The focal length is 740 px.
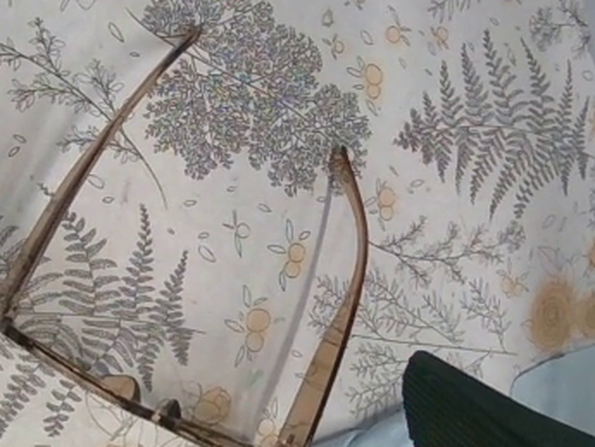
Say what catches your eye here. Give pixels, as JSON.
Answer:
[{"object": "sunglasses", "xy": [131, 401]}]

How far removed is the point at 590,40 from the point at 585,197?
93 millimetres

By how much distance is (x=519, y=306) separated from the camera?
44.6 cm

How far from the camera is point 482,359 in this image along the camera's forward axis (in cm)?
42.9

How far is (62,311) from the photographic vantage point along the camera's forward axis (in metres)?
0.281

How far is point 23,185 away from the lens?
0.271 meters

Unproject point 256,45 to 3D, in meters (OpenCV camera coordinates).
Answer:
(-0.019, -0.078, 0.332)

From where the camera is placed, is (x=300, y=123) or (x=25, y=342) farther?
(x=300, y=123)

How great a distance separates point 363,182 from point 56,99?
157mm

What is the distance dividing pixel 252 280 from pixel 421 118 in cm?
12.8

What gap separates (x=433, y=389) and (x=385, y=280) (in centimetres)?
24.7

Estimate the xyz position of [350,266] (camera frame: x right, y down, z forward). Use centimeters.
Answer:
(2.5, 2.2, 36.8)

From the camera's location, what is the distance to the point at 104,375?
29.2 cm

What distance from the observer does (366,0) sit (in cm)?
36.8

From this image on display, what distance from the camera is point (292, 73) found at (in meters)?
0.344

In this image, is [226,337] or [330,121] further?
[330,121]

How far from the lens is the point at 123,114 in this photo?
290 millimetres

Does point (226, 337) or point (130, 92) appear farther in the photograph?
point (226, 337)
